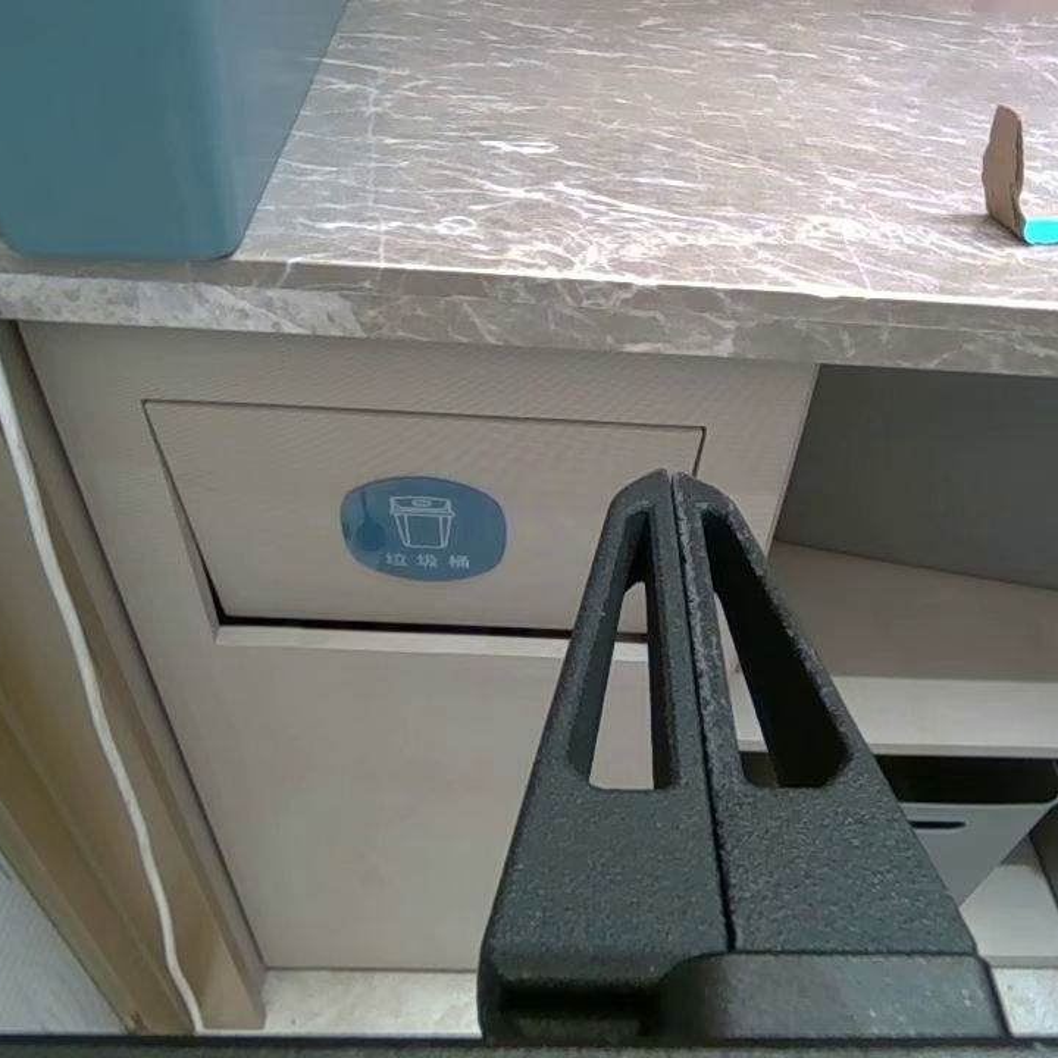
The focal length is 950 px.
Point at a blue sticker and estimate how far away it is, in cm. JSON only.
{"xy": [420, 526], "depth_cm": 59.6}
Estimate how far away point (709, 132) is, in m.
0.556
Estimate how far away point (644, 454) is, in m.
0.541
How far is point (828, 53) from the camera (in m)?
0.694
